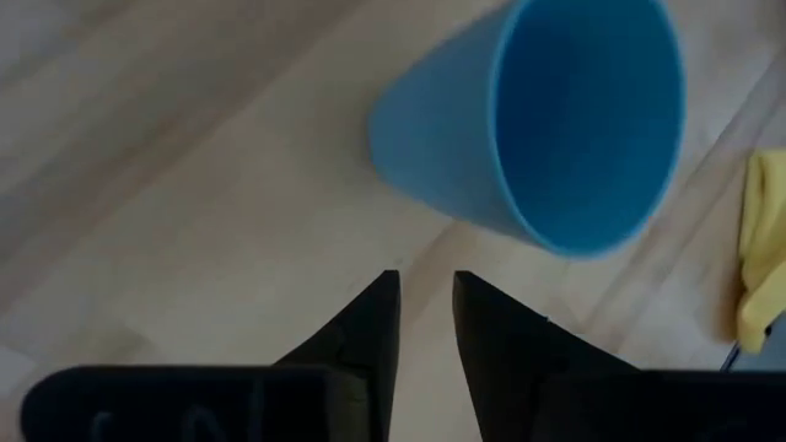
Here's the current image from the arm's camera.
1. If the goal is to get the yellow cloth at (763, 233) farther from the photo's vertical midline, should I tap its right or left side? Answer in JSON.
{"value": "left"}
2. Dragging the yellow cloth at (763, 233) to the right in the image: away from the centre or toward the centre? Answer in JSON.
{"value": "away from the centre"}
